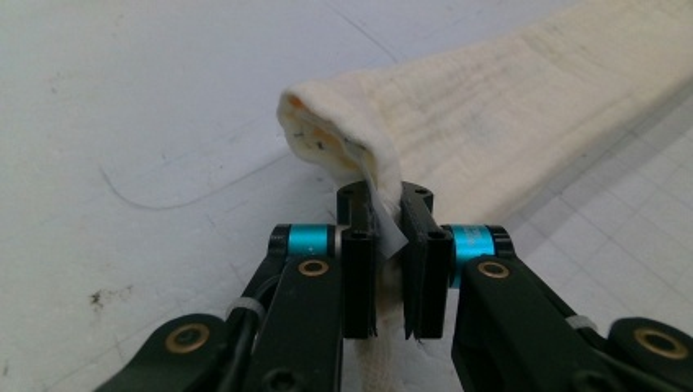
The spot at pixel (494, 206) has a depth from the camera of 121mm.
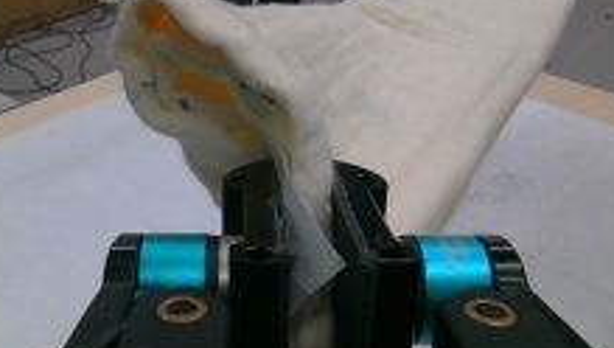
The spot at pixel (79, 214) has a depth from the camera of 366mm.
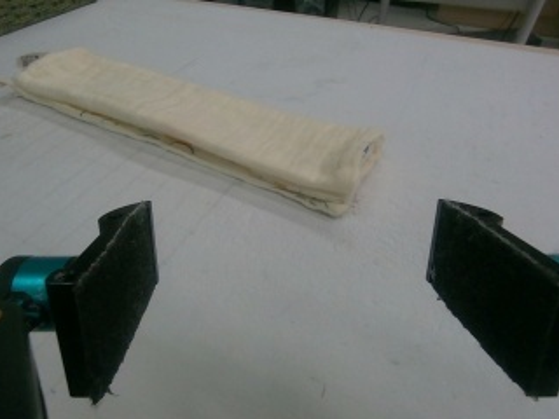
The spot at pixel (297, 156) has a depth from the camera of 232mm.
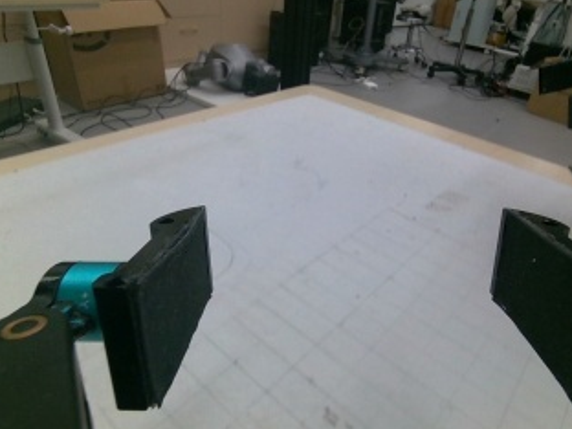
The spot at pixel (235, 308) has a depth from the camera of 244mm.
